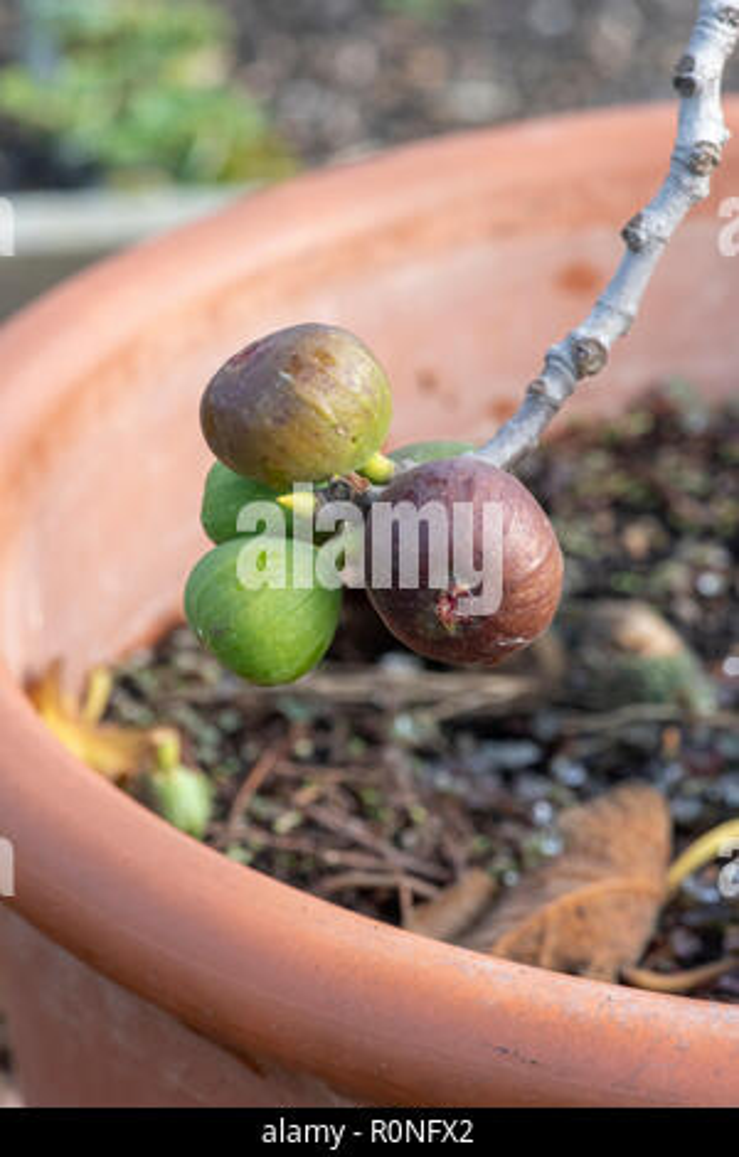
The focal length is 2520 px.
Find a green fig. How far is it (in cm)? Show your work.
Pixel: (296, 407)
Endpoints: (203, 432), (387, 382)
Size in pixels = √((387 - 203)² + (432 - 382)²) = 191 px
Actual size ≈ 4.0 cm
Depth = focal length × actual size / size in pixels = 2520 × 4.0 / 191 = 52.8 cm
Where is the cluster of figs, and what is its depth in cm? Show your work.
Pixel: (323, 444)
Endpoints: (205, 409), (530, 641)
Size in pixels = √((530 - 205)² + (641 - 409)²) = 399 px
Actual size ≈ 8.4 cm
Depth = focal length × actual size / size in pixels = 2520 × 8.4 / 399 = 53.1 cm
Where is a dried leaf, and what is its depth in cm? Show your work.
Pixel: (589, 889)
Endpoints: (525, 963), (666, 806)
Size in pixels = √((666 - 525)² + (963 - 806)²) = 211 px
Actual size ≈ 6.3 cm
Depth = focal length × actual size / size in pixels = 2520 × 6.3 / 211 = 75.2 cm
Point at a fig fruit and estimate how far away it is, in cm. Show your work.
Pixel: (454, 592)
Endpoints: (422, 466), (503, 658)
Size in pixels = √((503 - 422)² + (658 - 466)²) = 208 px
Actual size ≈ 4.3 cm
Depth = focal length × actual size / size in pixels = 2520 × 4.3 / 208 = 52.1 cm
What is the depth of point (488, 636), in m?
0.524
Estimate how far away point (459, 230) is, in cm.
97.5
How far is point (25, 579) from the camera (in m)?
0.819
